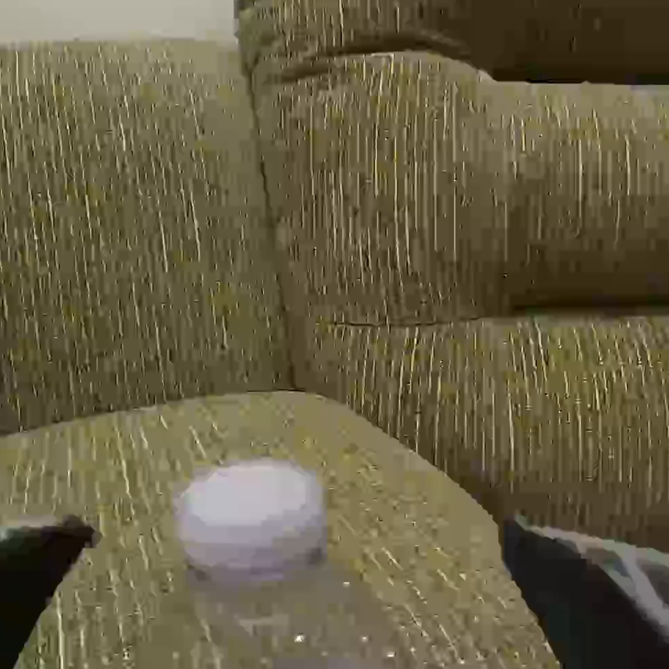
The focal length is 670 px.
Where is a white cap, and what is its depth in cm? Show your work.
Position in the image: (251, 515)
Endpoints: (173, 528), (326, 513)
Apparent span = sqrt((326 - 173)^2 + (528 - 513)^2) = 154 px
Actual span: about 2.8 cm
Distance = focal length * actual span / apparent span = 670 * 2.8 / 154 = 12.2 cm
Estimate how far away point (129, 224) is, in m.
0.58
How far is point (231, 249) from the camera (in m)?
0.61
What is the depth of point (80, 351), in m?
0.56
